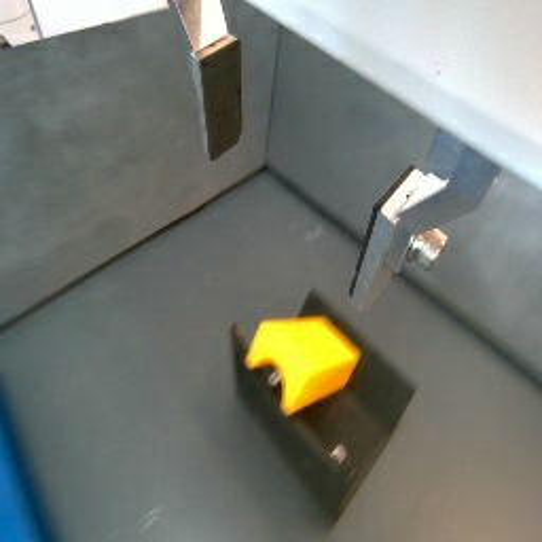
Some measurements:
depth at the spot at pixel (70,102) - 394 millimetres
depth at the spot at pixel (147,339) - 351 millimetres
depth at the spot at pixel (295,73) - 521 millimetres
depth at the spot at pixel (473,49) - 61 millimetres
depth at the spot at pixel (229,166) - 493 millimetres
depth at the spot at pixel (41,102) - 379 millimetres
